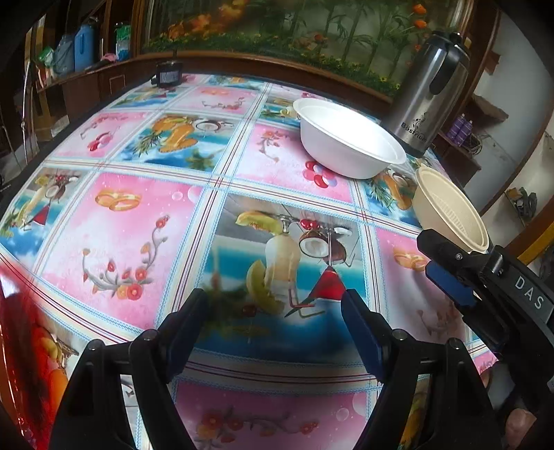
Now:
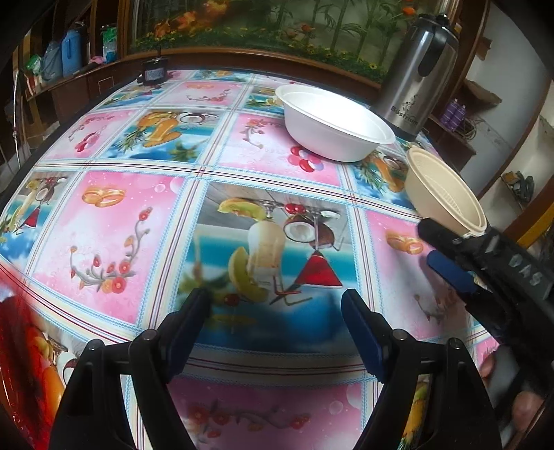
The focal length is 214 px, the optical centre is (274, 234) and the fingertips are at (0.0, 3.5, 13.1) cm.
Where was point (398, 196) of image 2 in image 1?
[406, 213]
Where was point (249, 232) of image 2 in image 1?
[267, 245]
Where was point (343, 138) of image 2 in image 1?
[357, 156]
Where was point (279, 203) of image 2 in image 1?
[295, 218]
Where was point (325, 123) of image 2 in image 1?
[340, 141]
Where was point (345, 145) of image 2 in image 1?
[358, 162]
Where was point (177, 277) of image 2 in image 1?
[195, 287]
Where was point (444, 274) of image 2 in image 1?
[445, 288]
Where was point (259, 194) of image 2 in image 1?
[276, 208]
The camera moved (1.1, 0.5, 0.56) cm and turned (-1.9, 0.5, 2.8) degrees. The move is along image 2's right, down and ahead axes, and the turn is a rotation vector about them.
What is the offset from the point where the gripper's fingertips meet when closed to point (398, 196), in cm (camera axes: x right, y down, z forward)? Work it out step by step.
In image 1: (406, 213)
Lens distortion: too large to triangulate
Depth by eye ≈ 22.2 cm
Right of the camera ≈ 14.9 cm
Down from the camera ≈ -4.6 cm
From the fingertips = (right, down, depth) - fingertips = (14.9, -4.6, 22.2) - (0.0, 3.5, 13.1) = (14.9, -8.1, 9.1) cm
Between the fingers? no
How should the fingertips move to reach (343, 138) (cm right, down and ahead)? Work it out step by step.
In image 1: (357, 156)
Lens distortion: too large to triangulate
Depth by eye ≈ 17.7 cm
Right of the camera ≈ 6.5 cm
Down from the camera ≈ -8.9 cm
From the fingertips = (right, down, depth) - fingertips = (6.5, -8.9, 17.7) - (0.0, 3.5, 13.1) = (6.5, -12.4, 4.6) cm
Between the fingers? no
